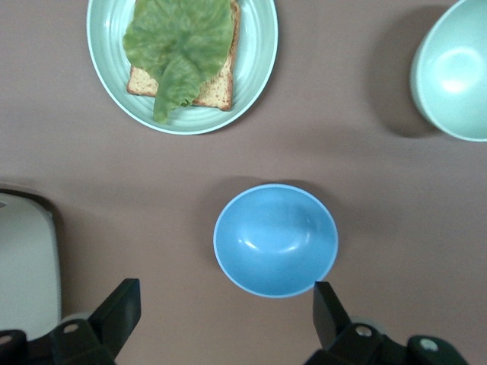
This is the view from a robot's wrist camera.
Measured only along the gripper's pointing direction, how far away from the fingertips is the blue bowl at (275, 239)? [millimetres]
201
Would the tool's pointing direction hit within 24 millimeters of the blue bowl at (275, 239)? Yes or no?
No.
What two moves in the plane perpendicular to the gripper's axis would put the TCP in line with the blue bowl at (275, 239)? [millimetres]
right by 47 / down by 23
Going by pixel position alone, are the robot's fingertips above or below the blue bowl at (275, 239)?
Below.
